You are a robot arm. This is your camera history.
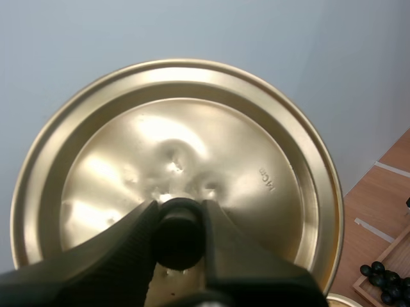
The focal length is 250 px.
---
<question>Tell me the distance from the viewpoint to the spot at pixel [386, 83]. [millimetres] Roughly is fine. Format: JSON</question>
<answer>{"result_mm": 561}</answer>
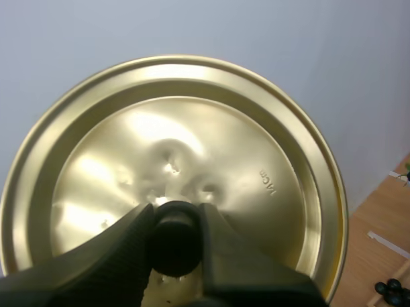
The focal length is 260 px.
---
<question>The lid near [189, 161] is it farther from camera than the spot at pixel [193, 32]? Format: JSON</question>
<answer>{"result": false}</answer>
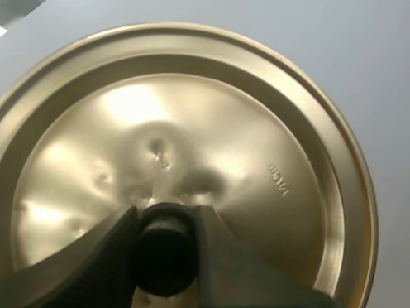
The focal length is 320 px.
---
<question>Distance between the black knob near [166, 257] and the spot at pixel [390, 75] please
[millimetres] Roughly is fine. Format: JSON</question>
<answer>{"result_mm": 435}</answer>
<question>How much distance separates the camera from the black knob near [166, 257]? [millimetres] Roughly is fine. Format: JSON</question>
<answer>{"result_mm": 108}</answer>
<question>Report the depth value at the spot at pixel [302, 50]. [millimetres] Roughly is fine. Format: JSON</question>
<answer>{"result_mm": 388}</answer>
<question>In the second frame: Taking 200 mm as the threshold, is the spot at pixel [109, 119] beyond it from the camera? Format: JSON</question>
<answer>{"result": false}</answer>
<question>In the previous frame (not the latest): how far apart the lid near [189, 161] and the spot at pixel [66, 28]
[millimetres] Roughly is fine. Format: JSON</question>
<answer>{"result_mm": 219}</answer>
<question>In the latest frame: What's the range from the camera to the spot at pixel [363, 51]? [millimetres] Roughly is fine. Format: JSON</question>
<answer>{"result_mm": 408}</answer>
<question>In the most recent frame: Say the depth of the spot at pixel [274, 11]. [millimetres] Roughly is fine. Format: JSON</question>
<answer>{"result_mm": 368}</answer>
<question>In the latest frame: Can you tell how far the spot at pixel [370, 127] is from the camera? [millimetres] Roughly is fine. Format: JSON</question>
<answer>{"result_mm": 439}</answer>
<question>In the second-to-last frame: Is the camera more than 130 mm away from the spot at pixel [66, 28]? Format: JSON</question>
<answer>{"result": true}</answer>
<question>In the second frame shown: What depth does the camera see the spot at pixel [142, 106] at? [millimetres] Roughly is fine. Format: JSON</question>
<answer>{"result_mm": 152}</answer>
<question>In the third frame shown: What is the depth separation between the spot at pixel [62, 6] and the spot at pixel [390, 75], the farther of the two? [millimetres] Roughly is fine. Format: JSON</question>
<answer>{"result_mm": 96}</answer>
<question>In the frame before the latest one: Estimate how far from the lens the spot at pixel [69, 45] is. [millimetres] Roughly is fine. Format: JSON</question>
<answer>{"result_mm": 268}</answer>
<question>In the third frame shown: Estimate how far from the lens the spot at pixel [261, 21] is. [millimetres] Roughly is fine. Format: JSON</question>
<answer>{"result_mm": 366}</answer>
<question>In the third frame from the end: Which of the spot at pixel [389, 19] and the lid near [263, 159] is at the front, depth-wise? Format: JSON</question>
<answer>{"result": "lid near [263, 159]"}</answer>
